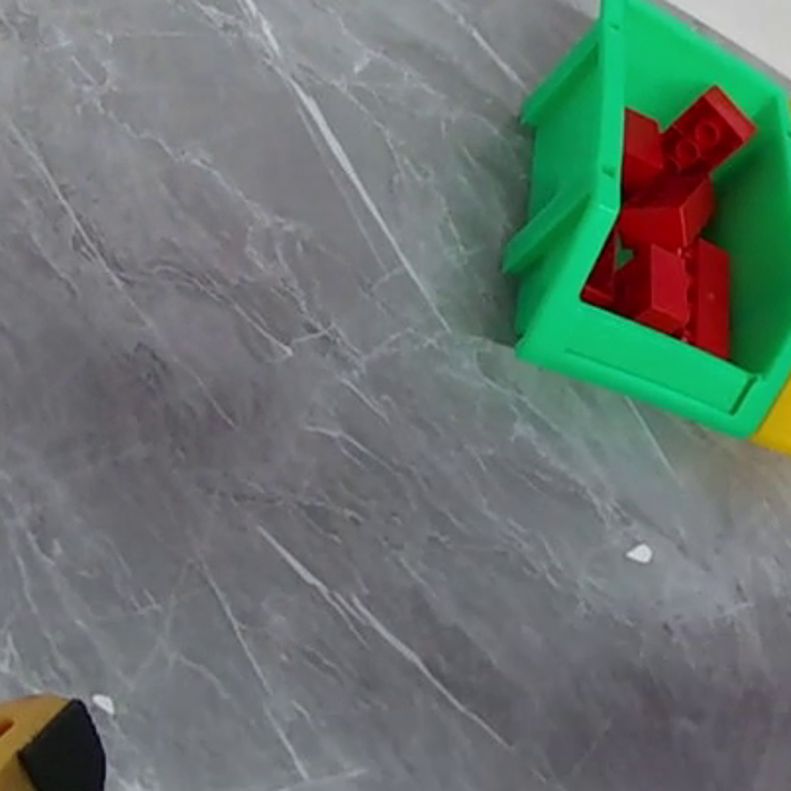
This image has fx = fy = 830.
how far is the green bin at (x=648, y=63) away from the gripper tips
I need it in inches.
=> About 14.3 in straight-line.
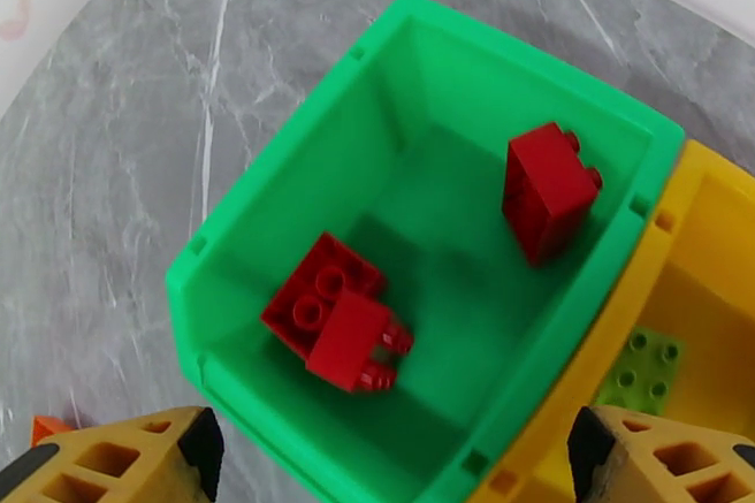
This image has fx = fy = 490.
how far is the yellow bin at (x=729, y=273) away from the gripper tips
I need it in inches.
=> About 6.3 in straight-line.
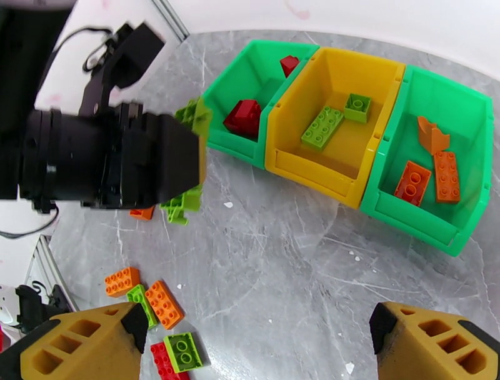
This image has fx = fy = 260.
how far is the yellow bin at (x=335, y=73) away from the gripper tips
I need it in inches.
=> About 13.2 in straight-line.
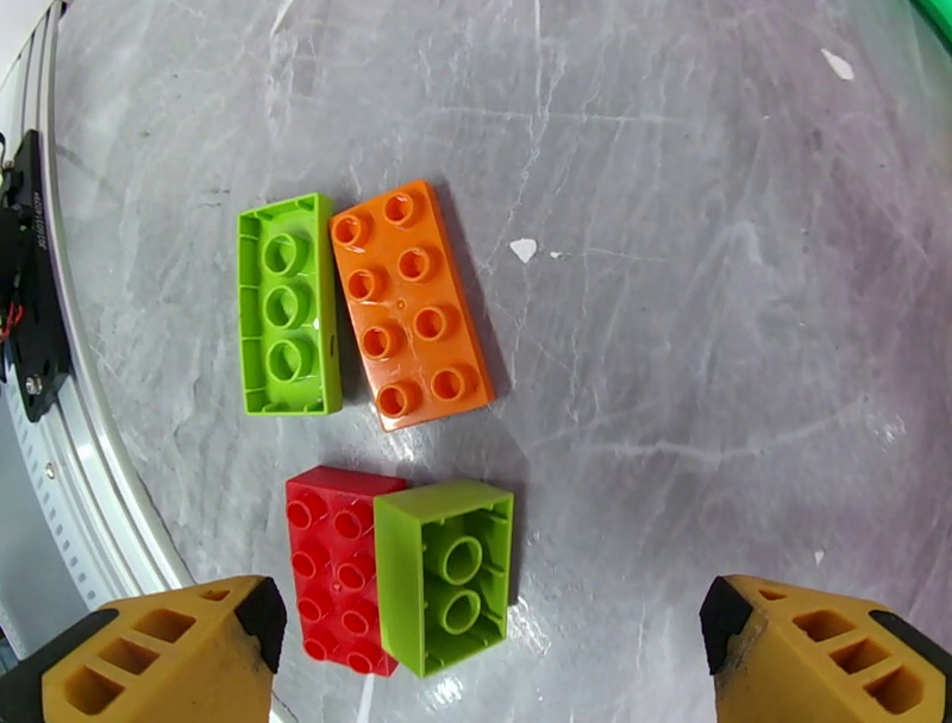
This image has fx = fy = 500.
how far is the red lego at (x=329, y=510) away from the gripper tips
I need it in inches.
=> About 2.5 in straight-line.
